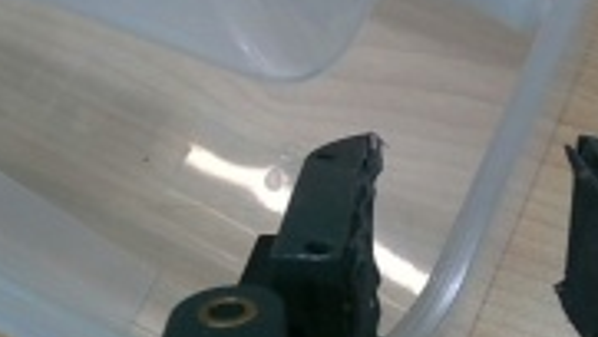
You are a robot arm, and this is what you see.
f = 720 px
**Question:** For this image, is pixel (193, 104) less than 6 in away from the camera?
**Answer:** no

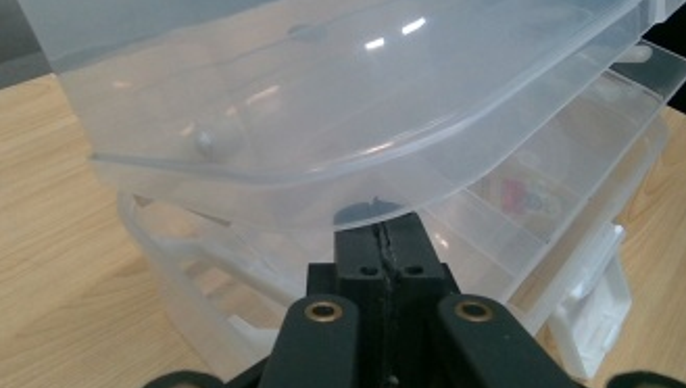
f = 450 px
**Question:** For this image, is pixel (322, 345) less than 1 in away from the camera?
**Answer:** no

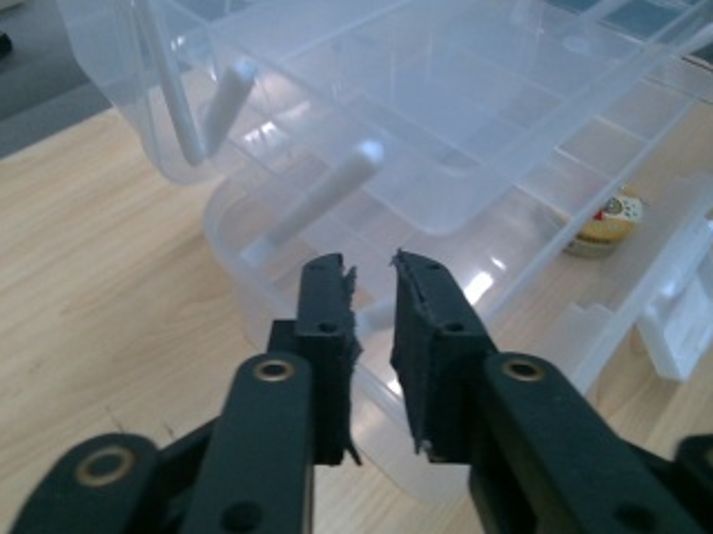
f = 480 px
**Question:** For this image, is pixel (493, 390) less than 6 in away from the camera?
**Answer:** yes

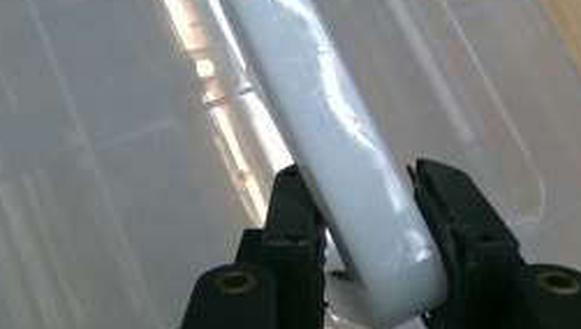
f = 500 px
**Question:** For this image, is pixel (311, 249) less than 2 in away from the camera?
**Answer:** no

